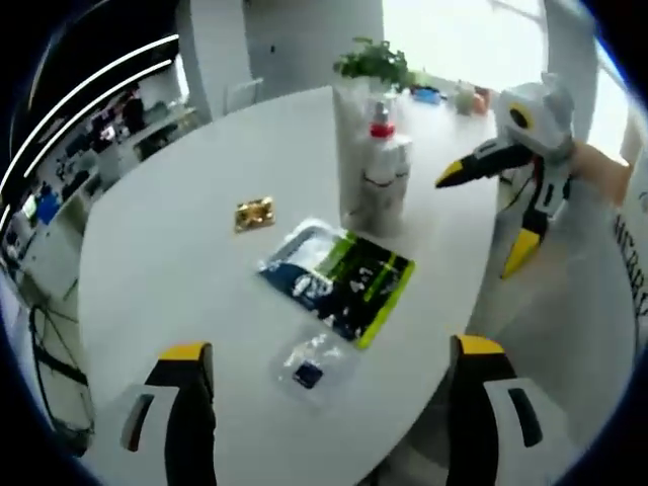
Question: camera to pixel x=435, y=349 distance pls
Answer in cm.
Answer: roughly 17.5 cm

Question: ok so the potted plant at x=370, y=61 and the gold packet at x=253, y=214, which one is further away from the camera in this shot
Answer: the potted plant

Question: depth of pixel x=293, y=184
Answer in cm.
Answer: roughly 37.1 cm

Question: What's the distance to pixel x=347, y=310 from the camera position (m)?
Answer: roughly 0.211 m

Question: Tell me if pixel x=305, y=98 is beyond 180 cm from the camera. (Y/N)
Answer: N

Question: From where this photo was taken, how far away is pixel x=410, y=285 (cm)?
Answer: roughly 22.7 cm

